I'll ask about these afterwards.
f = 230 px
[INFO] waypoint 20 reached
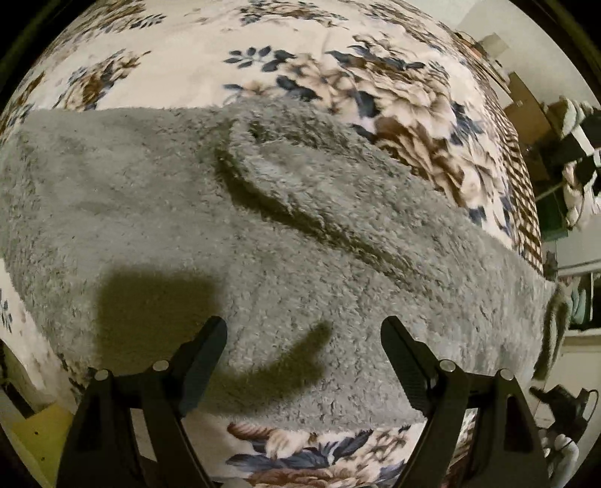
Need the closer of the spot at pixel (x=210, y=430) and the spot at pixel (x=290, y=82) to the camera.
The spot at pixel (x=210, y=430).
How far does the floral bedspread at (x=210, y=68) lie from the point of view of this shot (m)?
0.181 m.
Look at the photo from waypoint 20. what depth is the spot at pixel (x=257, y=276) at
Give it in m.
0.163 m.
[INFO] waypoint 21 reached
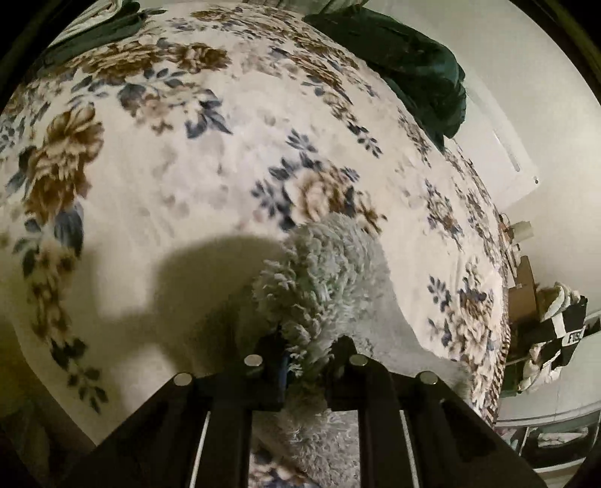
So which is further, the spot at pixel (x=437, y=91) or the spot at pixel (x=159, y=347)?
The spot at pixel (x=437, y=91).
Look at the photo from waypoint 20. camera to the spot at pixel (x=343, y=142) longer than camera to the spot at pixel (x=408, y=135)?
Nope.
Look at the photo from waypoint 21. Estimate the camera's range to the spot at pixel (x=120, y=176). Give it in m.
0.176 m.
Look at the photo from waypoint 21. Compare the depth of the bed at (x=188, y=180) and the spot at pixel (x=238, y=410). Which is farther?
The bed at (x=188, y=180).
